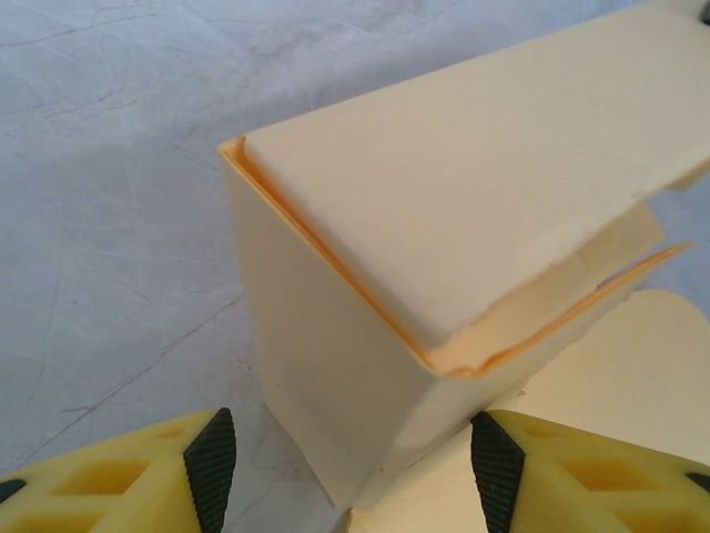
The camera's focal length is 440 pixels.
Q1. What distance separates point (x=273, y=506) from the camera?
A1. About 12.6 cm.

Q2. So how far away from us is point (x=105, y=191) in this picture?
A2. The depth is 14.3 cm.

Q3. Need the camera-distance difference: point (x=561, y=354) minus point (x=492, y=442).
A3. 10.1 cm behind.

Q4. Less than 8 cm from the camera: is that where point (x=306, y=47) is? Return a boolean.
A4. false

